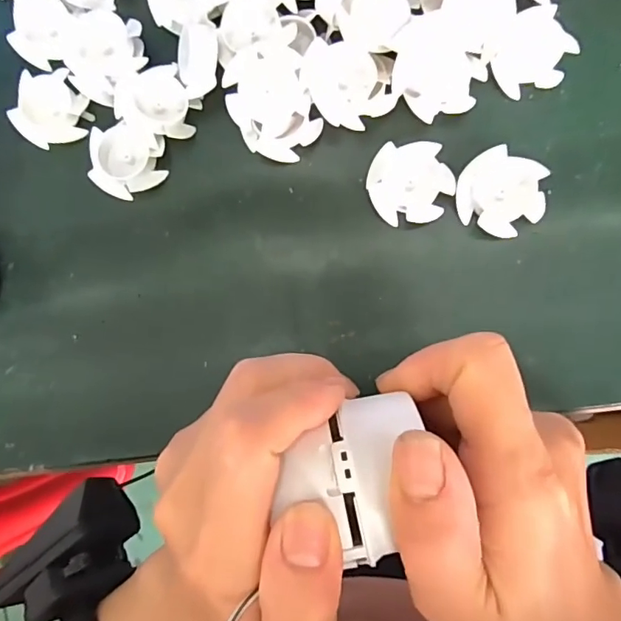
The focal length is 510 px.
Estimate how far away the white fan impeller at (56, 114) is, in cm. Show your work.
Edge pixels: (6, 115), (92, 115)
Actual size ~ 4.6 cm
Size in pixels = 92 - 6 = 86 px
Distance = focal length * actual size / size in pixels = 510 * 4.6 / 86 = 27.3 cm
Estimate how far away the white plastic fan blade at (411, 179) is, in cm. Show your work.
Edge pixels: (365, 184), (456, 184)
Actual size ~ 4.5 cm
Size in pixels = 456 - 365 = 91 px
Distance = focal length * actual size / size in pixels = 510 * 4.5 / 91 = 25.2 cm
